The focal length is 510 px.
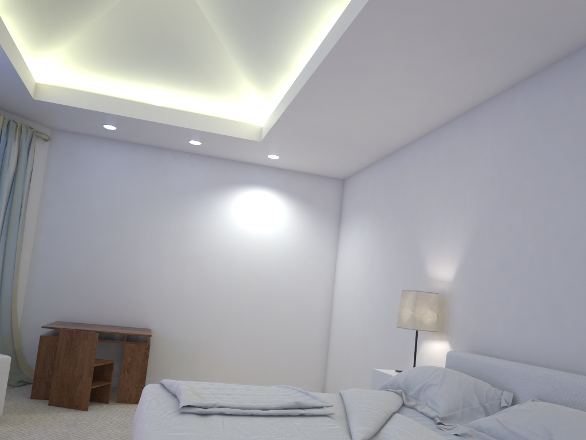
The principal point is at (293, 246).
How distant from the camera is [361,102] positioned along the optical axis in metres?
3.68

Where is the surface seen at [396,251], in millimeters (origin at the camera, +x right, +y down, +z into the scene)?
(904, 40, 4436)

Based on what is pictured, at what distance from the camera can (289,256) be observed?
18.7 feet

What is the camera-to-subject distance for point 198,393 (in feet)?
7.67

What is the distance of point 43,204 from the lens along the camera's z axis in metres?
5.05

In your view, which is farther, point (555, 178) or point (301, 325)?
point (301, 325)

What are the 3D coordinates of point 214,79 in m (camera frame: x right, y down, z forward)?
(-0.71, -1.50, 4.55)

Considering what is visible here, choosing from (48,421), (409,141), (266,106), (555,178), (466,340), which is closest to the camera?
(555,178)

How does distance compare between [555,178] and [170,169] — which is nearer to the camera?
[555,178]

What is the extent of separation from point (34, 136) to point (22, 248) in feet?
3.56

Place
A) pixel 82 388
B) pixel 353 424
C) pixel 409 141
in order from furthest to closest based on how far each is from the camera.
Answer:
pixel 409 141 > pixel 82 388 > pixel 353 424

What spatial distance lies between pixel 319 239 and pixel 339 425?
3.83m

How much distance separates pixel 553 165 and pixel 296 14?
6.10 ft

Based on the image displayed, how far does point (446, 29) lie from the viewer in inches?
104

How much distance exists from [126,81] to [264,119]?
1303 millimetres

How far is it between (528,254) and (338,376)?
293 cm

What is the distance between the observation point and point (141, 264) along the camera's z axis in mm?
5254

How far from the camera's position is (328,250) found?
5.83m

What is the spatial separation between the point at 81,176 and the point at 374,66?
3.37 meters

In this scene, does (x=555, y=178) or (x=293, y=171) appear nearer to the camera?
(x=555, y=178)

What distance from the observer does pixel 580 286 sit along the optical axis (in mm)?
2495

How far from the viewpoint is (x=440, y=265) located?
3725 millimetres

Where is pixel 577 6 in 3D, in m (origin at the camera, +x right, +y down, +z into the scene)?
(1.32, -1.12, 2.35)
